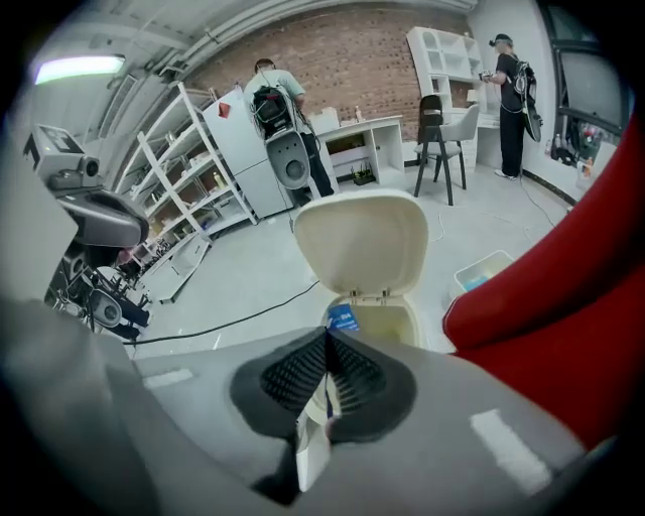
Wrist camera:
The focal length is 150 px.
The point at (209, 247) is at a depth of 6.5 feet.
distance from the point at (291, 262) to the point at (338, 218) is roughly 3.3 feet
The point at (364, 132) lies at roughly 5.1 feet from the camera.
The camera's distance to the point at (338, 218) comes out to 0.6 feet.
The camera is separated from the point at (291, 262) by 3.8 feet.
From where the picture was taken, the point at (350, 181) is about 6.7 feet away.
